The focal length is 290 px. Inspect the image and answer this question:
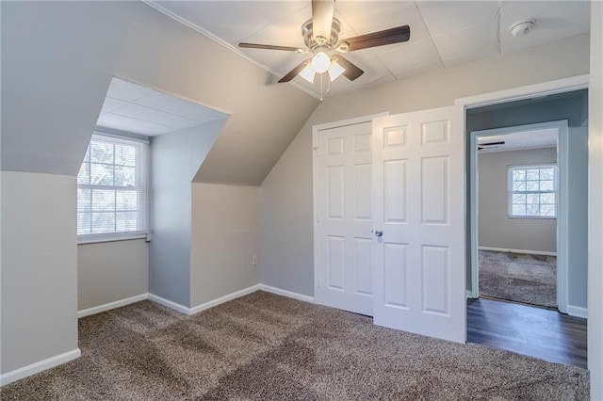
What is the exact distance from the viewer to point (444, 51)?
2414mm

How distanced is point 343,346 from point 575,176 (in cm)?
320

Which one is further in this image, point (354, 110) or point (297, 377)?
point (354, 110)

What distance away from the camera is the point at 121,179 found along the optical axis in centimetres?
364

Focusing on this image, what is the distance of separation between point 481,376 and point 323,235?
6.52 feet

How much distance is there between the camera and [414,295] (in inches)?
110

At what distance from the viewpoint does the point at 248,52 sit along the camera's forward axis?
238 cm

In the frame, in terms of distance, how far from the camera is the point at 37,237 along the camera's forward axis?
2186 mm

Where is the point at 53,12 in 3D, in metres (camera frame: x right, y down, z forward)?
(-1.36, -1.03, 1.58)

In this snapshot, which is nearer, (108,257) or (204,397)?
(204,397)

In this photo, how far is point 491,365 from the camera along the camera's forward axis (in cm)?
222

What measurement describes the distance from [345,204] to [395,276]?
970 millimetres

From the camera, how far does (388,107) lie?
304cm

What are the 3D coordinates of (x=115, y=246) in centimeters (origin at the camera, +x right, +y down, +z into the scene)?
(-229, 56, 356)

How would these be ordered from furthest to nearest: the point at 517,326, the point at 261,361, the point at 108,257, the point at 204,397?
1. the point at 108,257
2. the point at 517,326
3. the point at 261,361
4. the point at 204,397

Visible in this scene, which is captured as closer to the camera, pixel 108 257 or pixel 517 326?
pixel 517 326

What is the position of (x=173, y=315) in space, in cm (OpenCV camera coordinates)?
(-145, 131, 327)

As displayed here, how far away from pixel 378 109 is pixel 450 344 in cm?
237

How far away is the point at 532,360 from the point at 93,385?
10.9ft

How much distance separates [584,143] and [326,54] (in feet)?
10.9

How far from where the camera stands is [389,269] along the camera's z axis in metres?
2.92

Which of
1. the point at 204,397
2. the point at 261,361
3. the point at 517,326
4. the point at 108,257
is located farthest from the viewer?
the point at 108,257

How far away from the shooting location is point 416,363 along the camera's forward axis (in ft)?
7.43
